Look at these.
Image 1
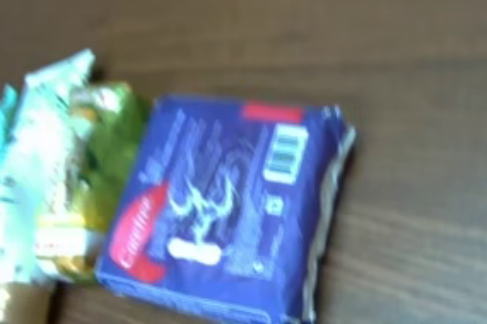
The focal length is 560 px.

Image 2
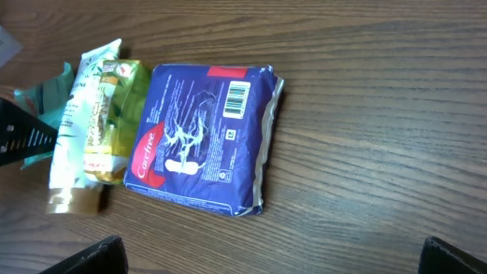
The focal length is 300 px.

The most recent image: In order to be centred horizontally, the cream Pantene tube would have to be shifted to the right.
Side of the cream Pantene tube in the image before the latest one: left.
